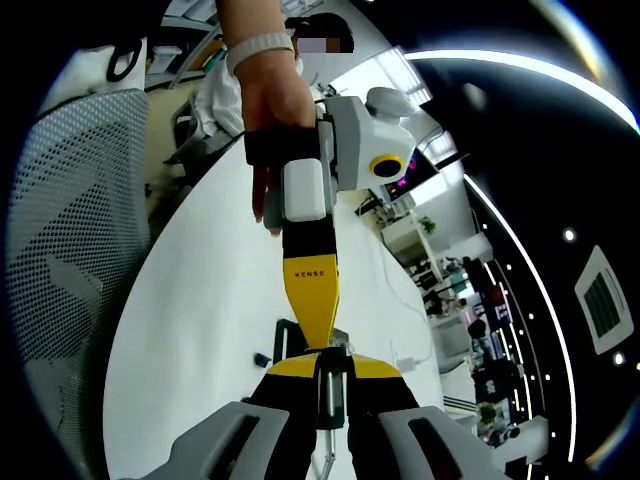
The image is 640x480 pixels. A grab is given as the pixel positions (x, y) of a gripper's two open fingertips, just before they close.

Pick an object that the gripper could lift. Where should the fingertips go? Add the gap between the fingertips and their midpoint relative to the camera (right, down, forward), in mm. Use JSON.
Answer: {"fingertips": [[257, 345], [262, 376]], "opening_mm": 38, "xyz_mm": [-82, 123, 214]}

